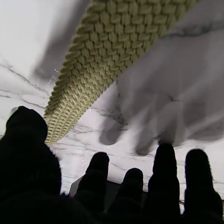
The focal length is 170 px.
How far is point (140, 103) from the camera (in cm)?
11.8
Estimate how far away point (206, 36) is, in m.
0.073
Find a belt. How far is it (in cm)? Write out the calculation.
Position in the image: (97, 62)
Endpoints: (78, 27), (123, 71)
Span in pixels = √((123 - 78)² + (71 - 27)²) = 63 px
Real span ≈ 2.7 cm
Depth = focal length × real span / span in pixels = 170 × 2.7 / 63 = 7.3 cm
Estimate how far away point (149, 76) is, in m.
0.097
